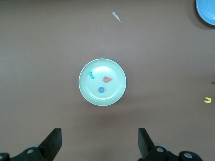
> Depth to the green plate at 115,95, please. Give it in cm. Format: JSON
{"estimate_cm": 55.2}
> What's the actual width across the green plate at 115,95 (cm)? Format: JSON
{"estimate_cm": 19.6}
